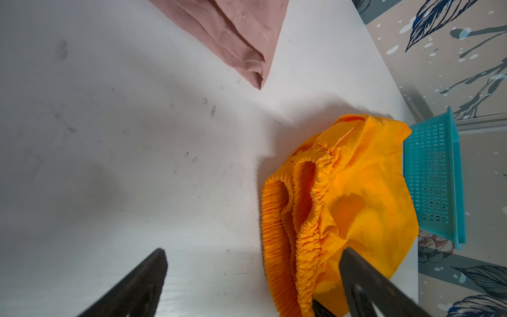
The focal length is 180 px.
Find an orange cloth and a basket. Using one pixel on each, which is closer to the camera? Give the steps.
Orange cloth: at (321, 195), depth ~ 16.6 cm
Basket: at (432, 154), depth ~ 49.3 cm
Compare the depths: 16.6 < 49.3
Answer: orange cloth
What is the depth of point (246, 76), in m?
0.187
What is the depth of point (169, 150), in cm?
14.0
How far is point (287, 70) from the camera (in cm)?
23.4
